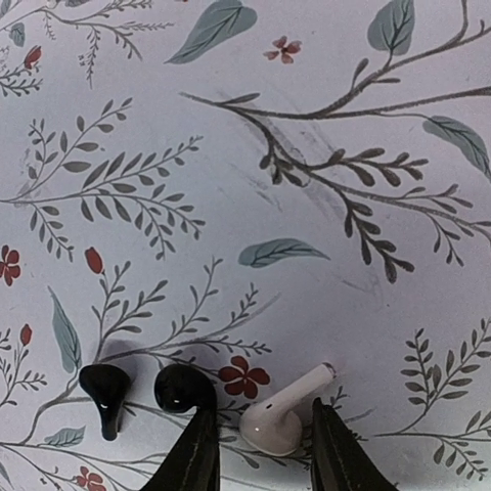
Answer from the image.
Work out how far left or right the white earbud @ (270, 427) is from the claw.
Right by 0.2 centimetres
